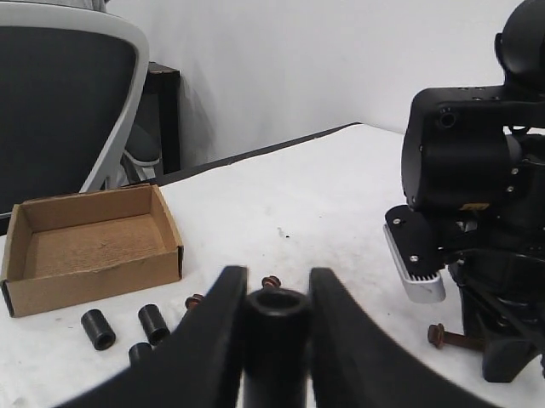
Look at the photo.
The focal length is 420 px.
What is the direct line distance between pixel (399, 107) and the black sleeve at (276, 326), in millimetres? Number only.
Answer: 860
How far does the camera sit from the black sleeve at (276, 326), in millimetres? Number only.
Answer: 100
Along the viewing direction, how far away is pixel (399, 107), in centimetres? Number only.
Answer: 89.2
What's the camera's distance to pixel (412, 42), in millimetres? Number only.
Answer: 828
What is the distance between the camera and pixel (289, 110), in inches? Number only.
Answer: 45.1
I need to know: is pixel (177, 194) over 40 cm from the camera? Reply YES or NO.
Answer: YES.
